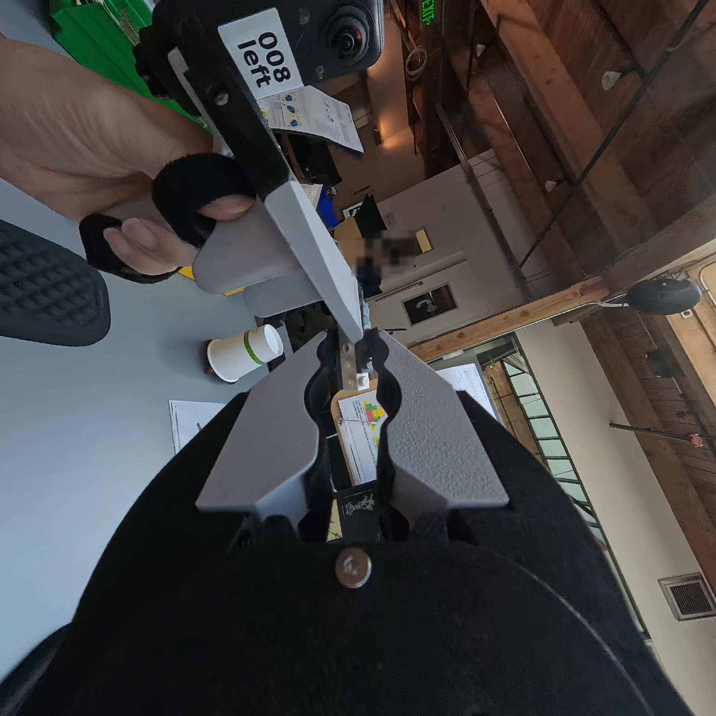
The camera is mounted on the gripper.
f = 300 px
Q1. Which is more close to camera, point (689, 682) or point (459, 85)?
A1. point (689, 682)

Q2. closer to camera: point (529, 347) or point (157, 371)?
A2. point (157, 371)

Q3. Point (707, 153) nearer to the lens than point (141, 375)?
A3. no

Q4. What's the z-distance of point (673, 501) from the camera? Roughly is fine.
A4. about 3.4 metres

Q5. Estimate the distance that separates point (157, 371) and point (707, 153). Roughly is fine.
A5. about 3.5 metres

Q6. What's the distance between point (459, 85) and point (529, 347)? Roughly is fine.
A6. about 4.4 metres

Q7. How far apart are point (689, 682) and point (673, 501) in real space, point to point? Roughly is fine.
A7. about 1.9 metres

